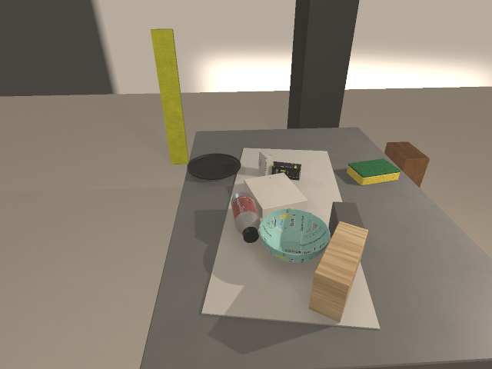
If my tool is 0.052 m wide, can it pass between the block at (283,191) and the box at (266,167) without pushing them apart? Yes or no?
No.
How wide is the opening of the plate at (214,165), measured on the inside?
About 0.146 m.
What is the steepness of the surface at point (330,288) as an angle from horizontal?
About 90°.
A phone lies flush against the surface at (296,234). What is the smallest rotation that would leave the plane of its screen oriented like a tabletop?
About 39°.
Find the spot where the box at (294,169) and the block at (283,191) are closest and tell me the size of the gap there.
About 0.009 m.
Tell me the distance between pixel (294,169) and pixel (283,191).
About 0.103 m.
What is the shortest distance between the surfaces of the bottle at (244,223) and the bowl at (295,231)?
About 0.007 m.
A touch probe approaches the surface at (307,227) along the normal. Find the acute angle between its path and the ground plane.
About 36°.
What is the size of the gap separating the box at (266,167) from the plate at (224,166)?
About 0.051 m.
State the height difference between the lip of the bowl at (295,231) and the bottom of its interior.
About 0.051 m.
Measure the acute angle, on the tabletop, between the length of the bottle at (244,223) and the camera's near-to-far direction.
About 9°.
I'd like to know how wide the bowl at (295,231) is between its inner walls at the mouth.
About 0.124 m.
